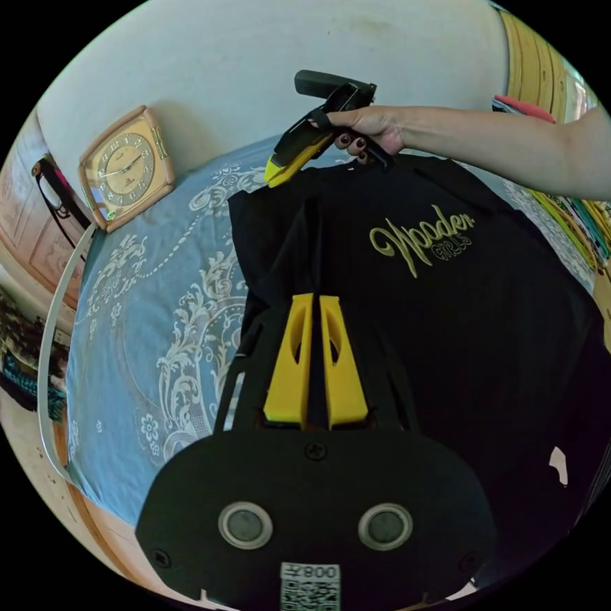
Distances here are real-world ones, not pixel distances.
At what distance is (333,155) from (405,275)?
1.616 feet

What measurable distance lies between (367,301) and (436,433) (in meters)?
0.207

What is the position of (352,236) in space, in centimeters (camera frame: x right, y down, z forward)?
(8.5, -12.7, 33.3)

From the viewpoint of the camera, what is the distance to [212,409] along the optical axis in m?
0.229

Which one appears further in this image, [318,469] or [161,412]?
[161,412]

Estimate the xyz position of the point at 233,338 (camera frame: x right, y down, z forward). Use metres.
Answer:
(-0.109, 0.049, 0.280)

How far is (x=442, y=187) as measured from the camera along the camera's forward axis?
36.8 cm

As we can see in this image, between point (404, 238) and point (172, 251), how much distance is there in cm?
52.8

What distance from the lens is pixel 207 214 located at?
1.501 feet

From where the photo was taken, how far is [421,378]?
0.212 m

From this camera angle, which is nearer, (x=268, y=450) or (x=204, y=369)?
(x=268, y=450)

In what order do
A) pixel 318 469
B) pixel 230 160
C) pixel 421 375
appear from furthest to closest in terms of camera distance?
pixel 230 160 > pixel 421 375 > pixel 318 469

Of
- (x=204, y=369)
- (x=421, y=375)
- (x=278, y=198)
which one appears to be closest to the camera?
(x=421, y=375)

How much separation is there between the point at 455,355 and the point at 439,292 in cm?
10.1

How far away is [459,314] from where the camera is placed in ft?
0.781

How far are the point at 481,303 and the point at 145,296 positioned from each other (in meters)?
0.672

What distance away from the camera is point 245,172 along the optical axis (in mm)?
539

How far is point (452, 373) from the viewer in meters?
0.205

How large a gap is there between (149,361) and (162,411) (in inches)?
3.89

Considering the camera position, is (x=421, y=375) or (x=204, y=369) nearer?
(x=421, y=375)

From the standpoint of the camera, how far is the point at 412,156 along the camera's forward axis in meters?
0.454

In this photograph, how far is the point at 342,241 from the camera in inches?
13.04

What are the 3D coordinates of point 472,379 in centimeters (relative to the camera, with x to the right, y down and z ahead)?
(22.8, 10.4, 19.3)
